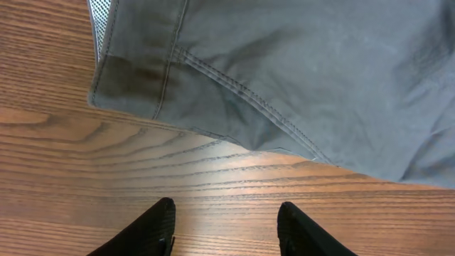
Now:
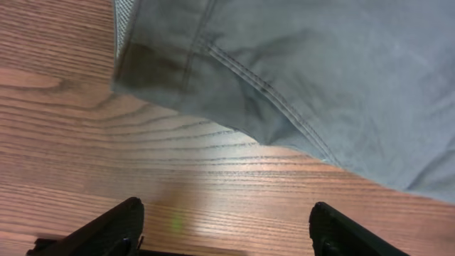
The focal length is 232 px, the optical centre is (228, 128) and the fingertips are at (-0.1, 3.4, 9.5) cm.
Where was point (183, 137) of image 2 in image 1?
[168, 165]
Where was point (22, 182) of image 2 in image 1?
[6, 216]
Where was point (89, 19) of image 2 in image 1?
[76, 60]
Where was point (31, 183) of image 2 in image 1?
[16, 217]
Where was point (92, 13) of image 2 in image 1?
[78, 55]
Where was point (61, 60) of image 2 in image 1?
[49, 98]
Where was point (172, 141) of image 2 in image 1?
[157, 169]
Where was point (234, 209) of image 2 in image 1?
[221, 232]
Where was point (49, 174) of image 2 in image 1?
[35, 207]
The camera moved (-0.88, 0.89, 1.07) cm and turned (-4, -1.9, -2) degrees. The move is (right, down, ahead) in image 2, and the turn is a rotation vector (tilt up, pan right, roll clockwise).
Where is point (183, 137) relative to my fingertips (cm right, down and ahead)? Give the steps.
In image 1: (168, 165)
Lens distortion: small
Corrected for the turn = (168, 165) rotated by (4, 1.9, 2) degrees = (176, 146)
Disparity in y = 146 - 137 = 9 px, too small to triangulate
Depth ≈ 19.7 cm
Right of the camera = (x - centre x) × depth / focal length = (183 - 228) × 19.7 / 232 = -3.8 cm
Down from the camera = (y - centre y) × depth / focal length = (137 - 128) × 19.7 / 232 = 0.8 cm
Offset = (right, down, depth) - fingertips = (-3.8, 0.8, 19.7) - (-0.1, 3.4, 9.5) = (-3.7, -2.6, 10.2) cm
Between the fingers? no
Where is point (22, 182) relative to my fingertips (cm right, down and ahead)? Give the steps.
In image 1: (6, 216)
Lens distortion: small
Corrected for the turn = (6, 216) rotated by (4, 1.9, 2) degrees = (22, 188)
Disparity in y = 188 - 182 = 6 px, too small to triangulate
Depth ≈ 22.2 cm
Right of the camera ≈ -20.1 cm
Down from the camera ≈ 5.2 cm
Offset = (right, down, depth) - fingertips = (-20.1, 5.2, 22.2) - (-0.1, 3.4, 9.5) = (-20.0, 1.8, 12.7) cm
Between the fingers? no
